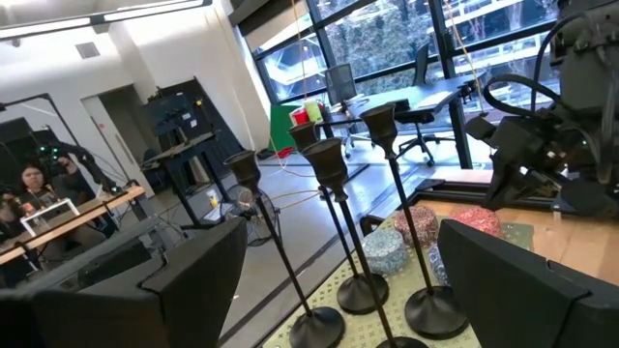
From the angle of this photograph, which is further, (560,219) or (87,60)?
(87,60)

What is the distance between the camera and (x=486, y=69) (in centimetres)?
314.4

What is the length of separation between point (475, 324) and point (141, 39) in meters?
5.122

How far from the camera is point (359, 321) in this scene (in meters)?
0.375

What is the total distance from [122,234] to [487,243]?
10.556 ft

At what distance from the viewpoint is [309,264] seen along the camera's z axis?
89.89 inches

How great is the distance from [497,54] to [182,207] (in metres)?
3.911

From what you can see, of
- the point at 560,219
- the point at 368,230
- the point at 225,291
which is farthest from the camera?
the point at 368,230

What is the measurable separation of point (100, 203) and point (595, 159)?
3.255m

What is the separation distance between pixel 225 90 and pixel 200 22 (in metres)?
0.987

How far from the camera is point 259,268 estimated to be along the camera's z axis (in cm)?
249.4

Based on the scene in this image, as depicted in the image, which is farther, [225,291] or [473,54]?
[473,54]

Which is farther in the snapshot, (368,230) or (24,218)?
(24,218)

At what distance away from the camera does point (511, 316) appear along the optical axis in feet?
0.239

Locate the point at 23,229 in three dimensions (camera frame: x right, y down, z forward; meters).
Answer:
(-2.370, 0.432, 2.542)

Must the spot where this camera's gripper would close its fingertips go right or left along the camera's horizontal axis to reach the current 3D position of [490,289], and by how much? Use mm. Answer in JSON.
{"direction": "right", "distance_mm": 36}

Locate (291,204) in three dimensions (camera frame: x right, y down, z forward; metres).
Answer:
(-0.226, 0.299, 3.415)

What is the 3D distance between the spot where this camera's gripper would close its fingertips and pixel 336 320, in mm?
307

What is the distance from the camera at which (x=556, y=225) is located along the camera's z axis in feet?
1.931

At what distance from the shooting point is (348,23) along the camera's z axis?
12.068 ft

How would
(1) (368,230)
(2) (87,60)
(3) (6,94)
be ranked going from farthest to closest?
(2) (87,60)
(3) (6,94)
(1) (368,230)

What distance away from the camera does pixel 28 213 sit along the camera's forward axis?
8.236 ft

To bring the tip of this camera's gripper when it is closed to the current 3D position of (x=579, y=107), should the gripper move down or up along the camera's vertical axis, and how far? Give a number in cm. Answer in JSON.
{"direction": "up", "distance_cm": 8.8}

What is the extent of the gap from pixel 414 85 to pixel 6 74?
4.788 m

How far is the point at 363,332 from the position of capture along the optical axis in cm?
36.0

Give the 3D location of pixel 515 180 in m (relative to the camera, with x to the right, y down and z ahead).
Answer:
(0.261, 0.004, 0.398)

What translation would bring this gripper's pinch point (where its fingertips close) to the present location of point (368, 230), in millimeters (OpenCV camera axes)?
(137, 120, 706)
